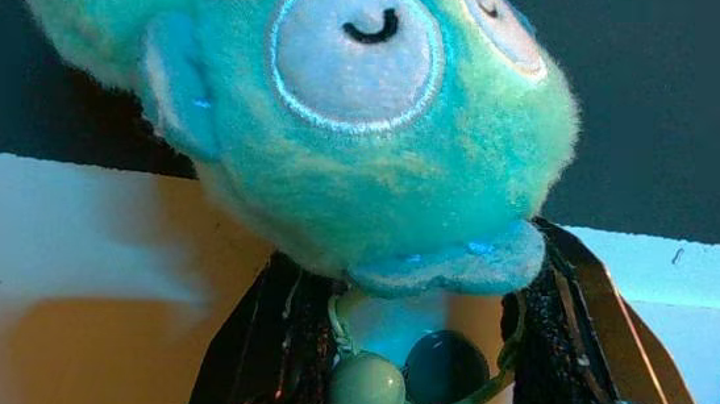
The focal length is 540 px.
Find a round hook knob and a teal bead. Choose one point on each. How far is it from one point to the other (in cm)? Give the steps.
Round hook knob: pixel (446, 366), depth ≈ 10.5 cm
Teal bead: pixel (365, 394), depth ≈ 8.8 cm
Difference in the image plane ≈ 1.6 cm
Depth difference = 10.5 − 8.8 = 1.7 cm
Straight-line distance = √(difference in the image plane² + depth difference²) = √(1.6² + 1.7²) = 2.3 cm
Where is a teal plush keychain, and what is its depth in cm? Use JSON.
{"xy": [332, 79], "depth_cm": 6.8}
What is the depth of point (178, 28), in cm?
7.1
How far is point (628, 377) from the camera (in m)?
0.070
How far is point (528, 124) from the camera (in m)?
0.075
